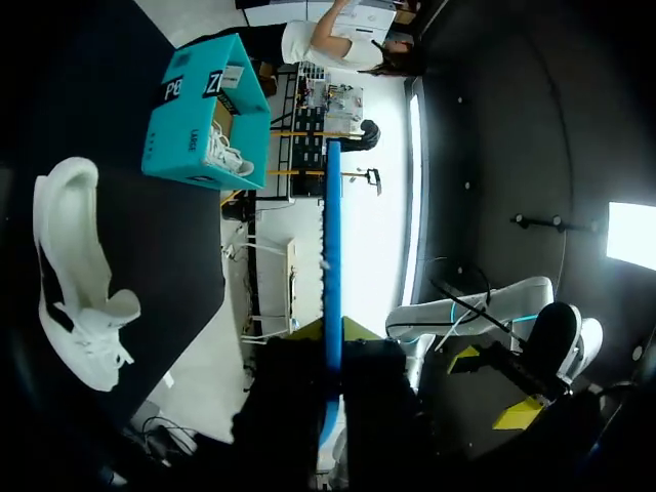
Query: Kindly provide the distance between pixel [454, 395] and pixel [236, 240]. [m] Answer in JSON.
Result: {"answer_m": 4.23}
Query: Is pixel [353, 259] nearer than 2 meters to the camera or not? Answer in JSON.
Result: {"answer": false}
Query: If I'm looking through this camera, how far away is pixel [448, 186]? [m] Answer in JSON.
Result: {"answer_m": 3.00}
